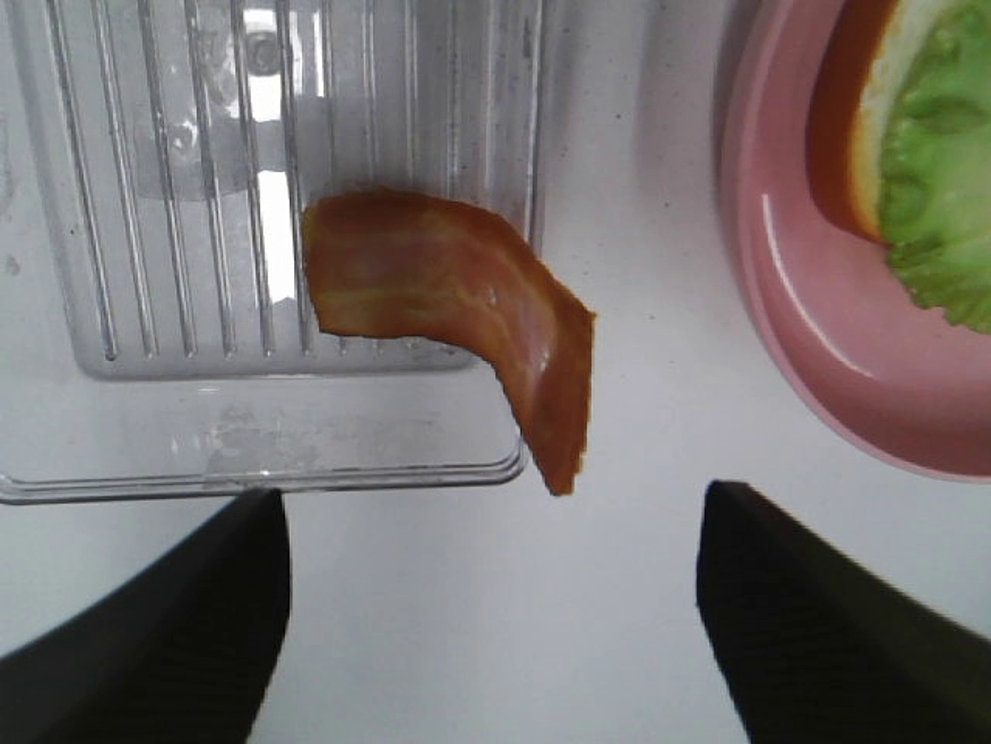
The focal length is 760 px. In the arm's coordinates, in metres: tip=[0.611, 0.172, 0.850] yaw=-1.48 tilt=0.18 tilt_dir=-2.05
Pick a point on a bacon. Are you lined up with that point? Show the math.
Bacon: at (400, 264)
Where the gripper would land: (428, 273)
Error right in the picture ≈ -0.008 m
Error up in the picture ≈ 0.003 m
Picture right, in the arm's axes = (cos(yaw), sin(yaw)) = (cos(-1.48), sin(-1.48)) = (0.091, -0.996)
Picture up, in the arm's axes = (-sin(yaw), cos(yaw)) = (0.996, 0.091)
Move = error right × picture right + error up × picture up = -0.008 × (0.091, -0.996) + 0.003 × (0.996, 0.091) = (0.002, 0.008) m
Goal = tip + move = (0.611, 0.172) + (0.002, 0.008) = (0.613, 0.180) m
Length of the move = √(0.002² + 0.008²) = 0.008 m
Lined up (within 0.02 m)? 0.008 < 0.02, so yes
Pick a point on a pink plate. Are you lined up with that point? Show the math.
Pink plate: at (895, 378)
Where the gripper would land: (428, 273)
Error right in the picture ≈ 0.153 m
Error up in the picture ≈ -0.039 m
Picture right, in the arm's axes = (cos(yaw), sin(yaw)) = (cos(-1.48), sin(-1.48)) = (0.091, -0.996)
Picture up, in the arm's axes = (-sin(yaw), cos(yaw)) = (0.996, 0.091)
Move = error right × picture right + error up × picture up = 0.153 × (0.091, -0.996) + (-0.039) × (0.996, 0.091) = (-0.025, -0.156) m
Goal = tip + move = (0.611, 0.172) + (-0.025, -0.156) = (0.586, 0.016) m
Length of the move = √((-0.025)² + (-0.156)²) = 0.158 m
Lined up (within 0.02 m)? 0.158 ≥ 0.02, so no
